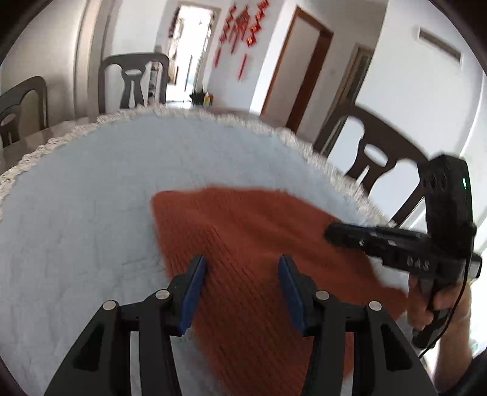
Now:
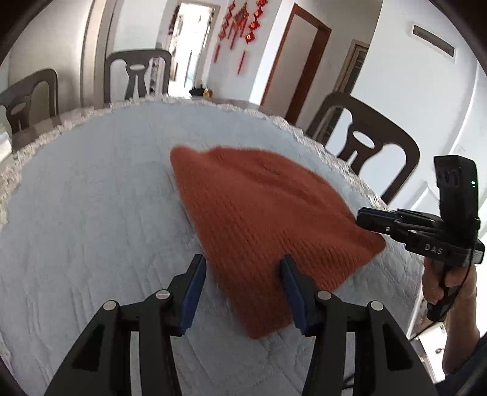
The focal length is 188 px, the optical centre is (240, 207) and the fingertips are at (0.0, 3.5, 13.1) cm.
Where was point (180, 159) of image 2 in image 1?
[163, 208]
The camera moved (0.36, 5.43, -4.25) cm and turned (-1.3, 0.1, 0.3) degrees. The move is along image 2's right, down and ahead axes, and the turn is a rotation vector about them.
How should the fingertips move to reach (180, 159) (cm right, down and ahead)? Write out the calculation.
Match in image 1: (163, 208)
Lens distortion: too large to triangulate
Estimated depth ≈ 18.5 cm
Right of the camera ≈ -6.3 cm
Down from the camera ≈ -5.1 cm
From the fingertips = (right, down, depth) − fingertips = (-6.3, -5.1, 18.5) − (0.0, 3.5, 13.1) = (-6.3, -8.6, 5.4) cm
Would closing now pinch that exact spot? no
